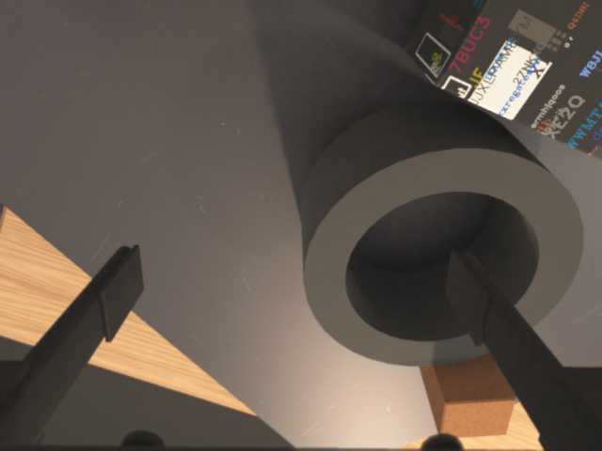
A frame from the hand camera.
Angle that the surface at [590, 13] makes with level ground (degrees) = 0
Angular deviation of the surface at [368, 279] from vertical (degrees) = 0
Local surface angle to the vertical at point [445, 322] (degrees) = 0
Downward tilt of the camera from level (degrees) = 56
